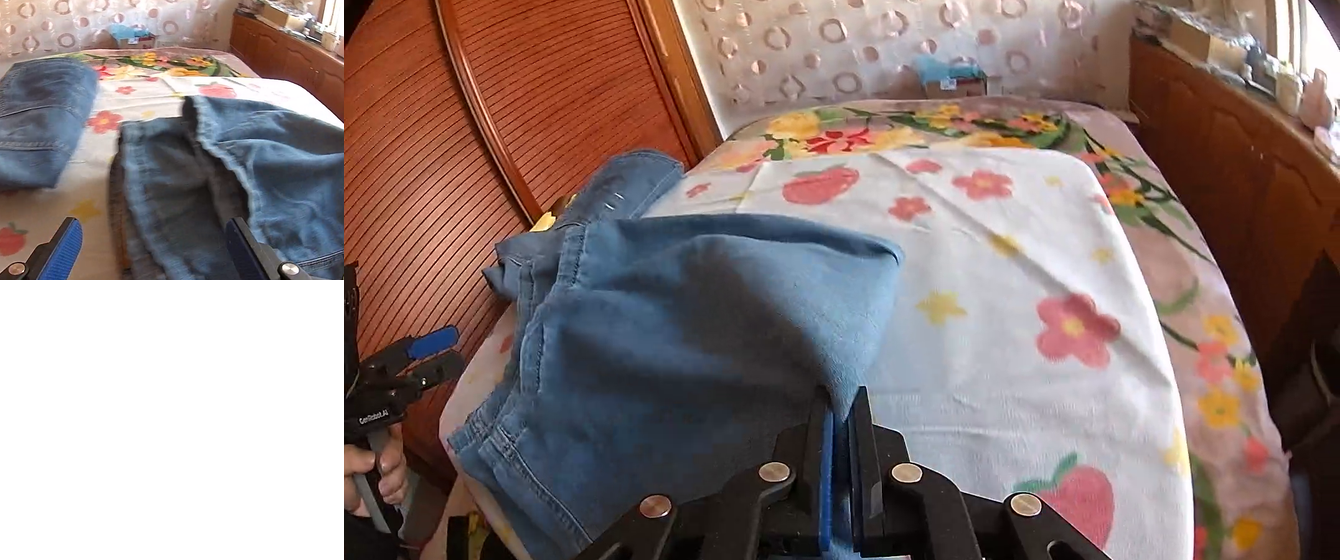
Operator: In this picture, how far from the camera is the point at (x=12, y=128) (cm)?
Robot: around 22.3 cm
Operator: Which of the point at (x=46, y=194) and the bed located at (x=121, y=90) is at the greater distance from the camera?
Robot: the bed located at (x=121, y=90)
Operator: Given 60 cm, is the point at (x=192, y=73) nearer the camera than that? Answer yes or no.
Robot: no
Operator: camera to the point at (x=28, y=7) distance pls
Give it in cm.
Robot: around 146.2 cm
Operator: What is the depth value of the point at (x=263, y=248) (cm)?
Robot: around 8.0 cm
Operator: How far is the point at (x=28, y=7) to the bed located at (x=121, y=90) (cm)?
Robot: around 182.2 cm
